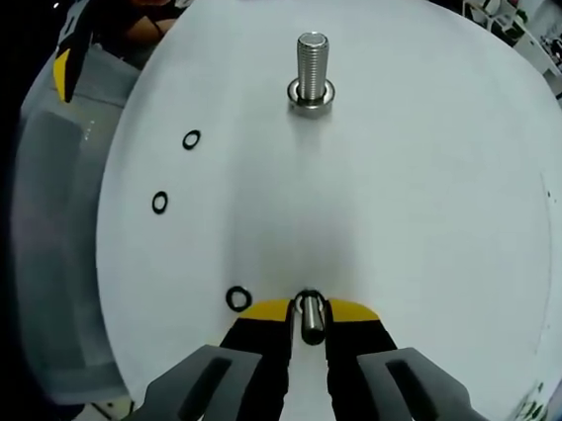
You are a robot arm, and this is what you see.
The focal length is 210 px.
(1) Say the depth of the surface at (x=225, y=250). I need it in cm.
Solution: 14.1 centimetres
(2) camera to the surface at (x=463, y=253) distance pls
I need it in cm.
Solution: 11.9 centimetres
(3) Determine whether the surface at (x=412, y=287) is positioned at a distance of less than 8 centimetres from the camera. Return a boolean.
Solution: false
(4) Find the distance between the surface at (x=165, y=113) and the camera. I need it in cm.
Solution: 17.2 centimetres
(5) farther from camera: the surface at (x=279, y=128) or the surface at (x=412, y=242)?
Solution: the surface at (x=279, y=128)
